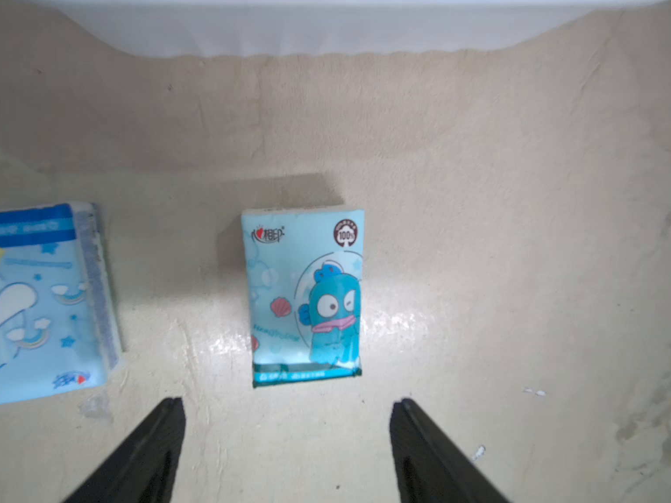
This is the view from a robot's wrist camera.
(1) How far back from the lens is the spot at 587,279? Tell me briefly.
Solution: Around 19.2 centimetres.
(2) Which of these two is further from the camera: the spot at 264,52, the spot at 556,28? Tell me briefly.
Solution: I think the spot at 556,28.
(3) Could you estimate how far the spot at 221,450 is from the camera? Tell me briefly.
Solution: Roughly 15.4 centimetres from the viewpoint.
